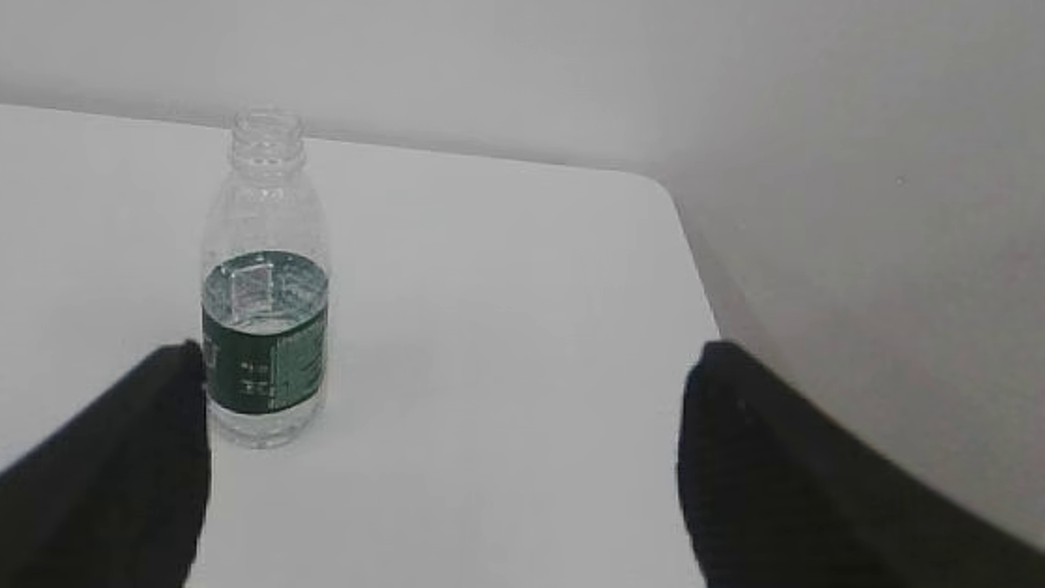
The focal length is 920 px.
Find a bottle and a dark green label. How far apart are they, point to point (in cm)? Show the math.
Bottle: at (264, 255), depth ≈ 41.8 cm
Dark green label: at (261, 369), depth ≈ 43.2 cm
Gap in the image plane ≈ 5.5 cm
Depth gap = 43.2 − 41.8 = 1.4 cm
Straight-line distance = √(gap in the image plane² + depth gap²) = √(5.5² + 1.4²) = 5.7 cm
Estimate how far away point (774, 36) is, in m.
0.64
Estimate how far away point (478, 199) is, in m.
0.67
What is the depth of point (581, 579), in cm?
42.5
